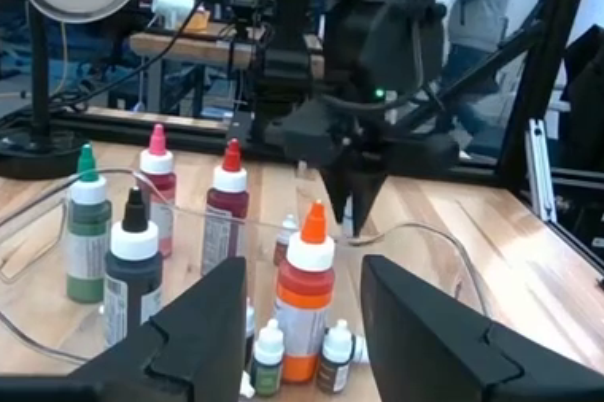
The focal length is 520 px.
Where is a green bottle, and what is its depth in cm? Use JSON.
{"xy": [89, 208], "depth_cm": 36.6}
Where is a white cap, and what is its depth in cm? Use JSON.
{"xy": [269, 347], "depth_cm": 31.6}
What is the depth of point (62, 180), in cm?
61.9
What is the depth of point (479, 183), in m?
0.80
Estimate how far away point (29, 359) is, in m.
0.33
